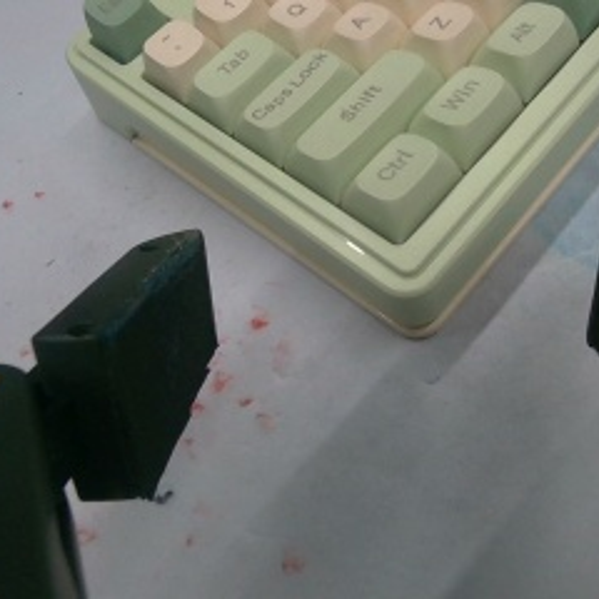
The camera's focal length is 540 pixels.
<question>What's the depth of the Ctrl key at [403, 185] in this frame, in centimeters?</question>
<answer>11.4cm.</answer>
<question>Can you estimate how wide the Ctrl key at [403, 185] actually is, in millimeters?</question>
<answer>22mm.</answer>
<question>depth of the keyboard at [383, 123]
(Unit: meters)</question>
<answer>0.124m.</answer>
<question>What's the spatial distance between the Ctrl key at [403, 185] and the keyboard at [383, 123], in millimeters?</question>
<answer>20mm.</answer>
